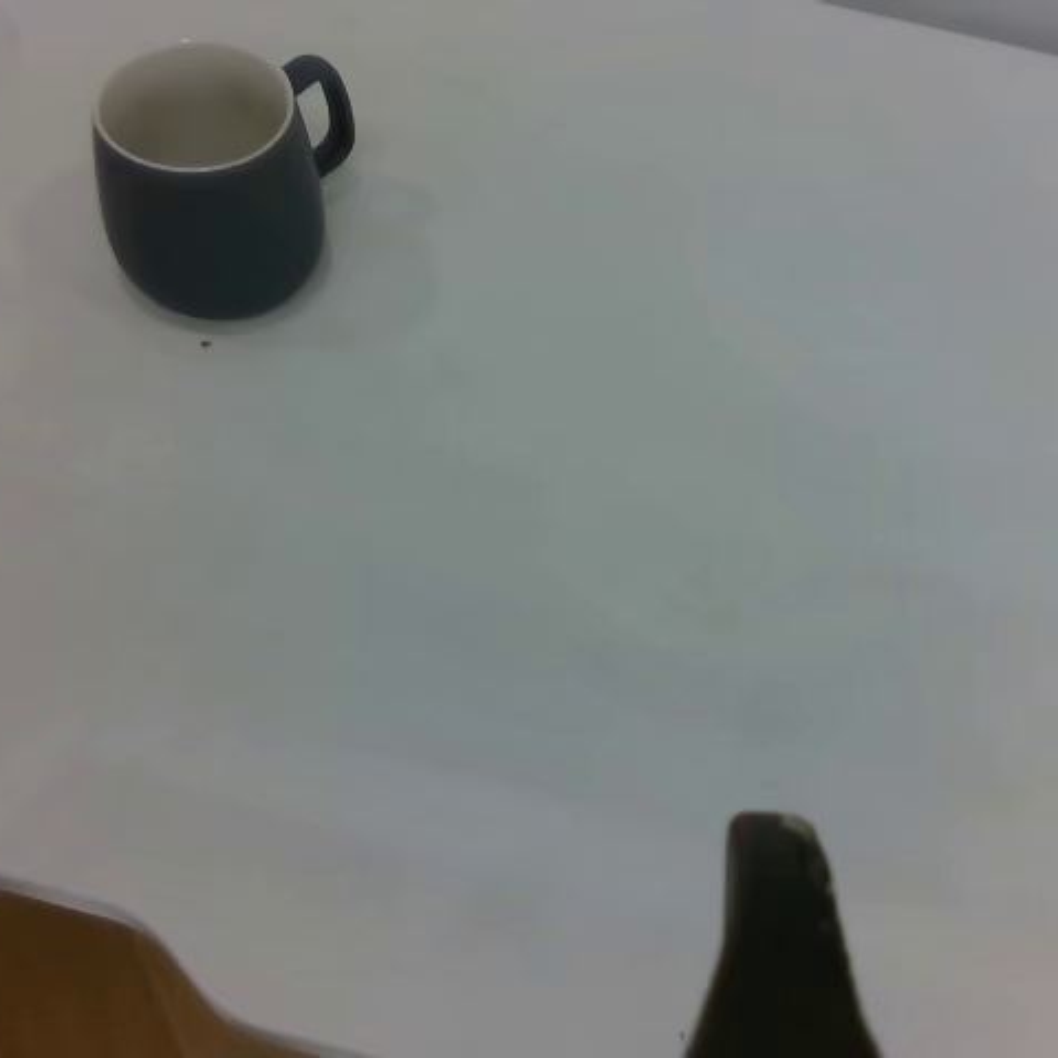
Check whether the width of the cup located at x=210, y=166 is under 7 in. True or false? True
How far does the cup located at x=210, y=166 lie from the point of view of this shot? Roughly 20.9 in
